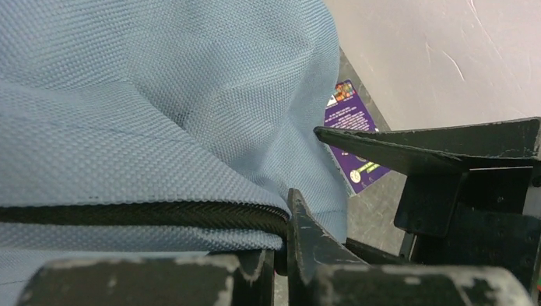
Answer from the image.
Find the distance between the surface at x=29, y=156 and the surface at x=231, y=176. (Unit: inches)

Approximately 1.8 in

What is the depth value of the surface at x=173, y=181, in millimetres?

Approximately 82 mm

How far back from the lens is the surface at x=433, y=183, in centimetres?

Approximately 20.3 cm

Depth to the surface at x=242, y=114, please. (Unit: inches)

Approximately 5.4 in

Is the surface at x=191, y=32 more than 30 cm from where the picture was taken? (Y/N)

N

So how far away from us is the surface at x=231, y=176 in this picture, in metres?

Approximately 0.091 m

